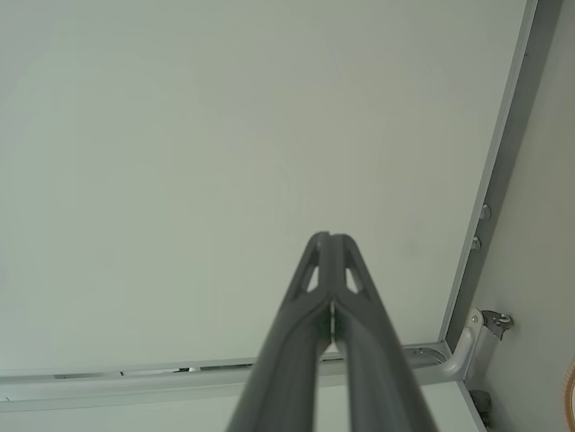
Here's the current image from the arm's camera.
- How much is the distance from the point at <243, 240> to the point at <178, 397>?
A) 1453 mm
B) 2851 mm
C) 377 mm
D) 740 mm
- C
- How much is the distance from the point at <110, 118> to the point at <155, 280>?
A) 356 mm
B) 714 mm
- A
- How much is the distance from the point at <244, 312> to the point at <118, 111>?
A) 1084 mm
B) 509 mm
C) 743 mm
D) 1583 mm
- B
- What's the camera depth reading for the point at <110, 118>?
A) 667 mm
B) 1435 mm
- A
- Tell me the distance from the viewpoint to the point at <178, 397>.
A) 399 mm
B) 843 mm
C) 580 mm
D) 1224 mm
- B
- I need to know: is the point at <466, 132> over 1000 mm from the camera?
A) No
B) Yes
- A
